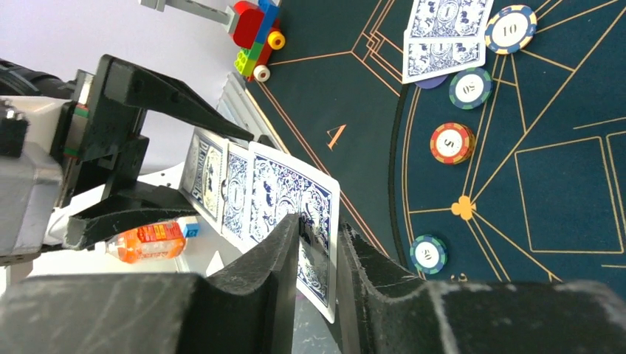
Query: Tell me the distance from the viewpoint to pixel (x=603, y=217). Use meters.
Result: Looks like 0.242 m.
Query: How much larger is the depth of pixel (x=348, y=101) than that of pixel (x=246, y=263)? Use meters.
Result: Pixel (x=348, y=101) is 0.353 m farther back.
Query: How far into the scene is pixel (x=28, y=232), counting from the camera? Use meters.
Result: The camera is 0.135 m from pixel (x=28, y=232).
